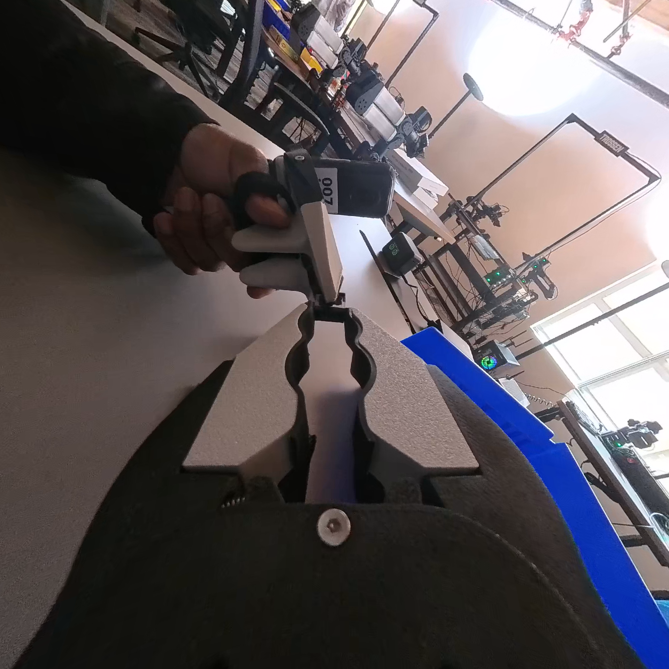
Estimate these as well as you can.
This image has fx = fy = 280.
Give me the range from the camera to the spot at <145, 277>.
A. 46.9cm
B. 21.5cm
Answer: B. 21.5cm
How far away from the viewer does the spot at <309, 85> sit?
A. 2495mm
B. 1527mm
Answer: B. 1527mm
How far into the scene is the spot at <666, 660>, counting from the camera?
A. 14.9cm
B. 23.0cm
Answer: B. 23.0cm
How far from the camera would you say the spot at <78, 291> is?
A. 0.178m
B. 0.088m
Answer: A. 0.178m
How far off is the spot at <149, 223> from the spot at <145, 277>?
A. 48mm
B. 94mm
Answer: A. 48mm
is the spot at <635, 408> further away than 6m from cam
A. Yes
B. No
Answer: B. No
